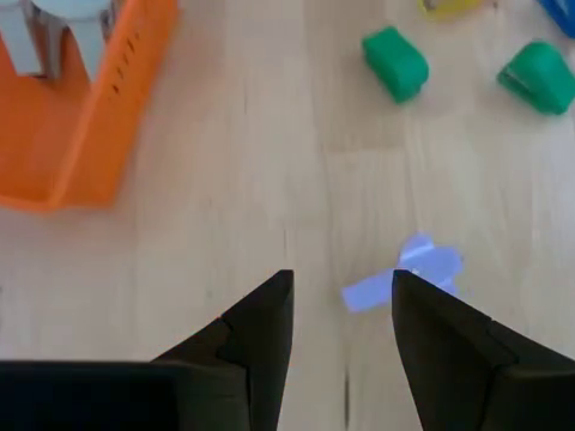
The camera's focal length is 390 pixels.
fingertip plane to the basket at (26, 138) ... 0.111 m
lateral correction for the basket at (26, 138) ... left
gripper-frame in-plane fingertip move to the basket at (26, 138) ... 0.160 m left, 0.026 m up
